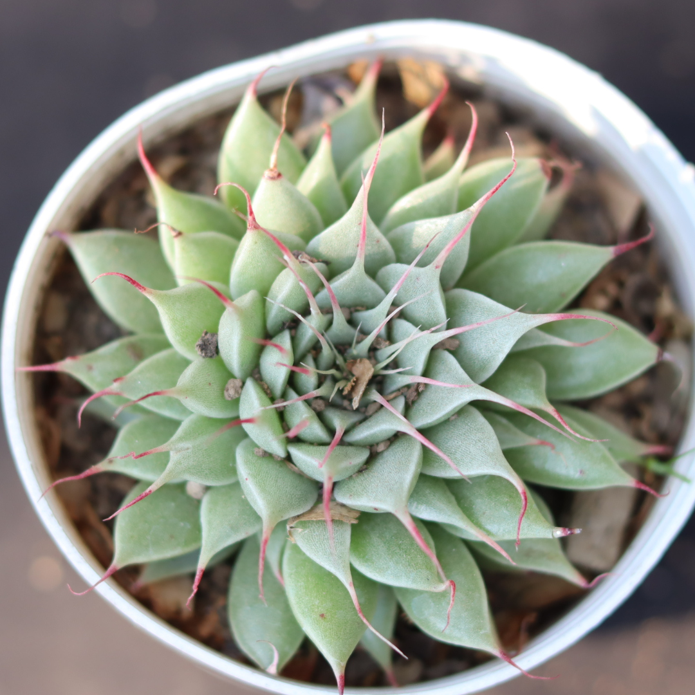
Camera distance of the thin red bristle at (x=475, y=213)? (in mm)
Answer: 119 millimeters.
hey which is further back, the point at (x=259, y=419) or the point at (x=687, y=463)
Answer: The point at (x=687, y=463).
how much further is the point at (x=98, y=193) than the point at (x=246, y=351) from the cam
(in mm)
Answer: 34 millimeters.
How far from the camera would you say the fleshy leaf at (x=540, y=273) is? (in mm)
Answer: 134 millimeters.
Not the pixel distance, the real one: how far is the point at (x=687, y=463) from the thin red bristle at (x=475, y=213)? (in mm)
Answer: 58 millimeters.
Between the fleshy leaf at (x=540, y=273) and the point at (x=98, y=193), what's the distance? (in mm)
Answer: 73 millimeters.
